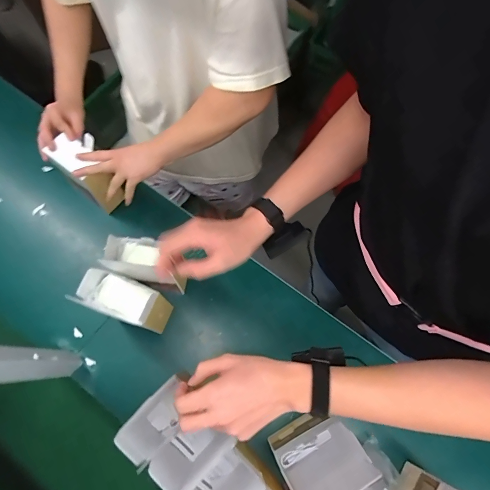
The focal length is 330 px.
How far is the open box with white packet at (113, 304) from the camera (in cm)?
66.5
